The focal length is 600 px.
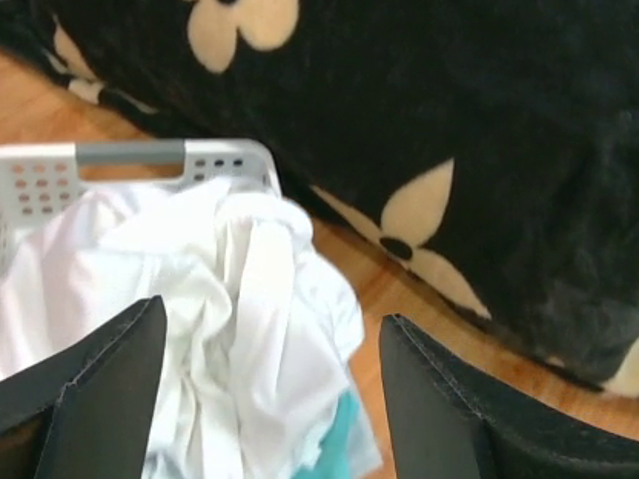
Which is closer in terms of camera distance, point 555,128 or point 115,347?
point 115,347

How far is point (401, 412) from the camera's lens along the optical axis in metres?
0.124

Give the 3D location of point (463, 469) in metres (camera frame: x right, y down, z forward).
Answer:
(0.020, 0.032, 0.085)

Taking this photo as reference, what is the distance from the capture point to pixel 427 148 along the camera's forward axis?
0.372 metres

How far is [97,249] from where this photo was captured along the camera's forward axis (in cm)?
26.2

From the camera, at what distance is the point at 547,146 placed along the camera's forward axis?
344 millimetres

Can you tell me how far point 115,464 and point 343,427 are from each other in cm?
24.2

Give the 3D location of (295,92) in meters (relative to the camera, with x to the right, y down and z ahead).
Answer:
(-0.016, -0.097, 0.397)

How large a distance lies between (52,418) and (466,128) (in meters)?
0.318

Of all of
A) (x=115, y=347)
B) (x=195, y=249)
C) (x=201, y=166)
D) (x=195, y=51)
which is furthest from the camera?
(x=201, y=166)

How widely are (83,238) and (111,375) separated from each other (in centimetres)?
19.0

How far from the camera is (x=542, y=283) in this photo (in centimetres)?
39.6

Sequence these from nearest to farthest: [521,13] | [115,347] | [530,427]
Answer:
1. [530,427]
2. [115,347]
3. [521,13]

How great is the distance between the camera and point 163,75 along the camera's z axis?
0.456 meters

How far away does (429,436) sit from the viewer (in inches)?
4.03

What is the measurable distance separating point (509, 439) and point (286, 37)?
0.346 m

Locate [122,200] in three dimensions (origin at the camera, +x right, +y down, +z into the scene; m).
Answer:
(-0.105, -0.021, 0.312)

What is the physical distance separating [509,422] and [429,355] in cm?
3.1

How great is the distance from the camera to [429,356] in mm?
110

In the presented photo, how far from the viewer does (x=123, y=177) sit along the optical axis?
455 millimetres

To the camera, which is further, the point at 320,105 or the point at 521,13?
the point at 320,105

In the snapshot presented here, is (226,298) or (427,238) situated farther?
(427,238)

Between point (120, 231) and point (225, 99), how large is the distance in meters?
0.184
